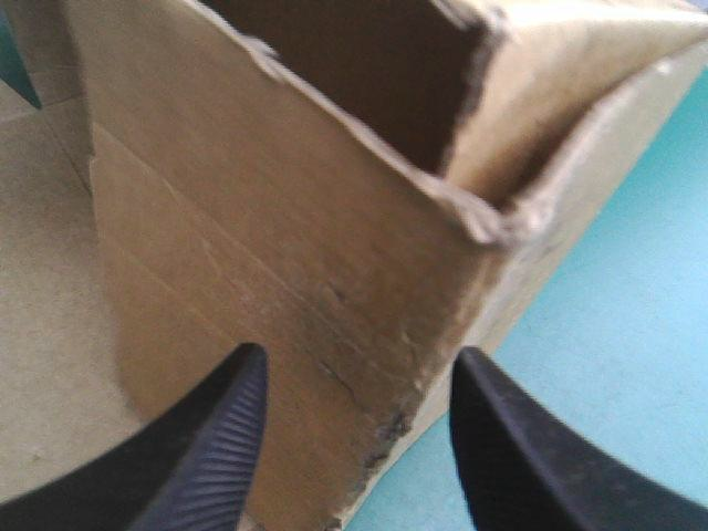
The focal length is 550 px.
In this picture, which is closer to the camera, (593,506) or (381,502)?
(593,506)

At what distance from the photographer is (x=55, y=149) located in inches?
12.01

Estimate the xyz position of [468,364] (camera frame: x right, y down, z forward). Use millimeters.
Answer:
(23, 25, 108)

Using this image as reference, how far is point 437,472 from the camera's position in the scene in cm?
23.3

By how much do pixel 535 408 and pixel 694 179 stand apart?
1.157ft

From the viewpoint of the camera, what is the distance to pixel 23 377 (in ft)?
0.753

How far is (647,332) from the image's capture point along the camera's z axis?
293mm

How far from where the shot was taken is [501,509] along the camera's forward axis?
88mm

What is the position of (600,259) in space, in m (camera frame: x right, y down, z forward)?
(0.143, 0.011, 0.319)

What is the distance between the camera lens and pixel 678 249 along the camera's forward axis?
0.333 m

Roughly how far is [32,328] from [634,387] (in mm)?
284

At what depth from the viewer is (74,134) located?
1.029 feet

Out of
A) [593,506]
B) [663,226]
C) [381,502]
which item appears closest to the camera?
[593,506]

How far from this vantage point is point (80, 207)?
286mm

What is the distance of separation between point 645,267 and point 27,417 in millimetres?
322

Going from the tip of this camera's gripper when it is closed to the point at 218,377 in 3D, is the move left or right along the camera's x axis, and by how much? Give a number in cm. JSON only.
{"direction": "left", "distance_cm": 2.6}

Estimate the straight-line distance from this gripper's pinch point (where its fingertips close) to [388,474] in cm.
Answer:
12.8

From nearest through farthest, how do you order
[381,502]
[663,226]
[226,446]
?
[226,446] < [381,502] < [663,226]

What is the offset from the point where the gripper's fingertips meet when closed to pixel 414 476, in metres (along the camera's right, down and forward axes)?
(0.024, 0.067, 0.109)

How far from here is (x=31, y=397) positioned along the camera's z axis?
0.225 meters

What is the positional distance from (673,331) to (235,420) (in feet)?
0.914

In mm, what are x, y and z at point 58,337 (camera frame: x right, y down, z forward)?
(-130, 43, 243)

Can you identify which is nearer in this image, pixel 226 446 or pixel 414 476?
pixel 226 446

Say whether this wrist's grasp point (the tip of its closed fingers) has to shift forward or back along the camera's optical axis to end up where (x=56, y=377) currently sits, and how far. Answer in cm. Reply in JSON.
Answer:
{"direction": "forward", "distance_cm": 11.0}

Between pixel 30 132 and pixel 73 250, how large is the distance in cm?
8.8

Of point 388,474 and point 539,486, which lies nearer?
point 539,486
